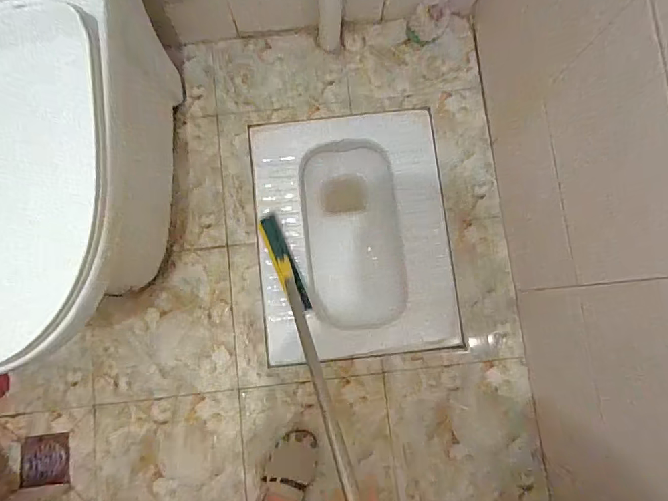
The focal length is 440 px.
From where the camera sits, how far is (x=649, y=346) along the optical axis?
1.863 feet

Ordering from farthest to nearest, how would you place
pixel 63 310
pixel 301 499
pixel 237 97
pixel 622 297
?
1. pixel 237 97
2. pixel 301 499
3. pixel 622 297
4. pixel 63 310

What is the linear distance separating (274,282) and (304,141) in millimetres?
330

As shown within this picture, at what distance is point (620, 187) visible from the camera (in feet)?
1.947

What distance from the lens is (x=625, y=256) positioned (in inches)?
23.57

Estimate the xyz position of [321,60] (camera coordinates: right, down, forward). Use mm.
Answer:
(-29, -444, 1024)

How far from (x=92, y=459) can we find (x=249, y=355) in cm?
37.9

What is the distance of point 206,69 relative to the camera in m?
1.018

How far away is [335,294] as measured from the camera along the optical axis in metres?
1.024

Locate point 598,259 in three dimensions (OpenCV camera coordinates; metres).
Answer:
(0.399, 0.014, 0.661)

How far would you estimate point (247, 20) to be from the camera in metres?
1.003

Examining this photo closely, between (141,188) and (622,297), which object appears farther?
(141,188)

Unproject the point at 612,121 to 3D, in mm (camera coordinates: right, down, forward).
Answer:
(380, -175, 597)

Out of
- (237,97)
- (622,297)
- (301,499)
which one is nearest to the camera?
(622,297)

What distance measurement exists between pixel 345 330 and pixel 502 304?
1.133ft

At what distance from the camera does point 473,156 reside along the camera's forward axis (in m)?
0.986

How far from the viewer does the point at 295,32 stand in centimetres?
102.8

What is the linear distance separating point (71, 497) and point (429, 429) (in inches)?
29.49

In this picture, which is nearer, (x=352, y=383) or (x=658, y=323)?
(x=658, y=323)

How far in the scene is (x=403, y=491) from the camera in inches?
34.85

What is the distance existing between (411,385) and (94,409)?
66.2cm

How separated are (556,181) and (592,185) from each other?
97 millimetres

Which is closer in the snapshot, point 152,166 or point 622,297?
point 622,297
